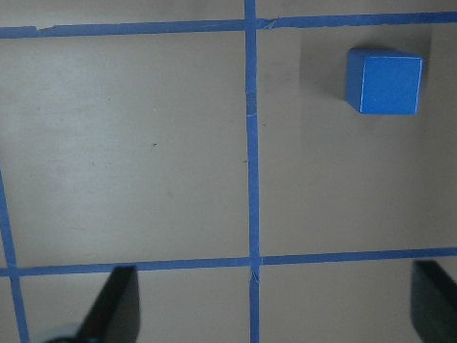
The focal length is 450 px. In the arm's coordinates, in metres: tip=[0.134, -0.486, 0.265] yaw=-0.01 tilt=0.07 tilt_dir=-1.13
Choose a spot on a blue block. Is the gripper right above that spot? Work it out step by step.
Blue block: pixel (384, 77)
Going straight down, the gripper lands at: (242, 123)
Offset right in the picture ≈ 0.116 m
Offset up in the picture ≈ 0.045 m
Picture right, in the arm's axes = (cos(yaw), sin(yaw)) = (cos(-0.01), sin(-0.01)) = (1.000, -0.010)
Picture up, in the arm's axes = (-sin(yaw), cos(yaw)) = (0.010, 1.000)
Move = offset right × picture right + offset up × picture up = 0.116 × (1.000, -0.010) + 0.045 × (0.010, 1.000) = (0.116, 0.044) m
Target = tip + move = (0.134, -0.486) + (0.116, 0.044) = (0.250, -0.442) m
Distance to move = √(0.116² + 0.044²) = 0.124 m
Lined up (within 0.02 m)? 0.124 ≥ 0.02, so no
